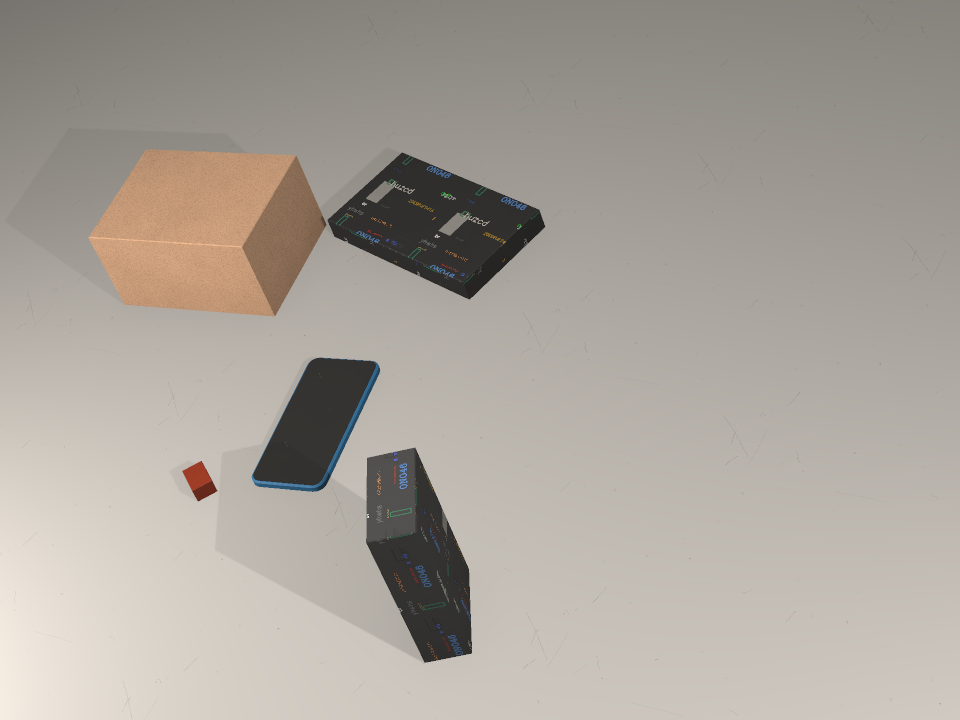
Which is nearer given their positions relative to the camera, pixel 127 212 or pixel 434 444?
pixel 434 444

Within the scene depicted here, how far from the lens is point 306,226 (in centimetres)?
213.7

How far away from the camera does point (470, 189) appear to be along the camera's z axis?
2111 mm

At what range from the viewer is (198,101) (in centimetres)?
238.6

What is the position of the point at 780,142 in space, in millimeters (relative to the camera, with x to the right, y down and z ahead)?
(289, -209, 2072)

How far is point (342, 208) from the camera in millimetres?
2145

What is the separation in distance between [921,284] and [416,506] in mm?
527

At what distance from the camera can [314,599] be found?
182.8 centimetres

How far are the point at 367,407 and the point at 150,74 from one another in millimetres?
660

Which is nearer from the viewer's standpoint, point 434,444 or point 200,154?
point 434,444

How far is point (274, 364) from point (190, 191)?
0.202m

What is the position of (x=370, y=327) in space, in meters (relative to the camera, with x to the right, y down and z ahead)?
(-0.104, -0.031, 2.048)

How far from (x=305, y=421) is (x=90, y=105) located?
2.119 ft

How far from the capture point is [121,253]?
2.108 metres

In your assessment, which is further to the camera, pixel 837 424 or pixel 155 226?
pixel 155 226

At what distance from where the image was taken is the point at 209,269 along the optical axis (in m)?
2.077

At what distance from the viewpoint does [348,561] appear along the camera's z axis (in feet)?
6.061

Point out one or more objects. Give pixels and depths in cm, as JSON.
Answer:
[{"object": "block", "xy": [199, 481], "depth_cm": 194.3}]
